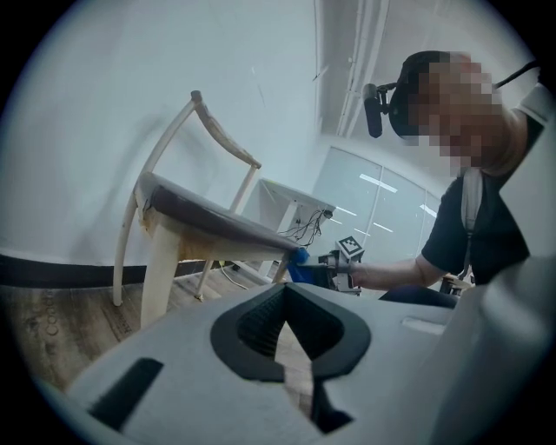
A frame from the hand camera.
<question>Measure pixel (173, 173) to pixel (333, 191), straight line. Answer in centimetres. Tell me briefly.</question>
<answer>Best guess: 218.5 cm.</answer>
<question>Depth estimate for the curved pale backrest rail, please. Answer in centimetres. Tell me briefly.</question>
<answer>I'd estimate 41.0 cm.</answer>
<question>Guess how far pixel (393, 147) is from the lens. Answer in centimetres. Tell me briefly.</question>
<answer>Somewhere near 206.6 cm.</answer>
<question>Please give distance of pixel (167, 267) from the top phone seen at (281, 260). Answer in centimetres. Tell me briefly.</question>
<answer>This photo doesn't show any top phone.</answer>
